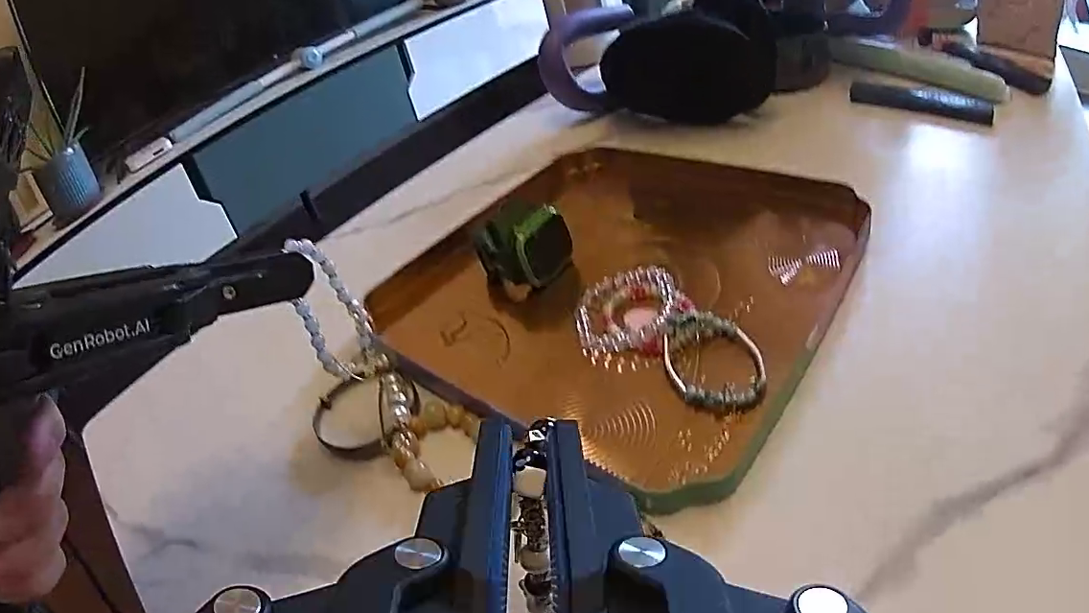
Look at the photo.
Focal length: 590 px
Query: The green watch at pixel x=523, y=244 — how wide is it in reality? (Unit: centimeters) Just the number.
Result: 5.7
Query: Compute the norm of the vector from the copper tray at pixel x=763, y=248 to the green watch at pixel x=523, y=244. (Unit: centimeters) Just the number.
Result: 14.7
